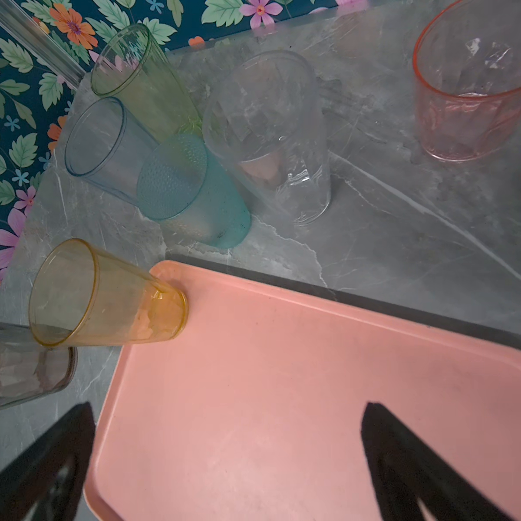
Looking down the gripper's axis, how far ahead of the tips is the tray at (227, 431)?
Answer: 11.8 cm.
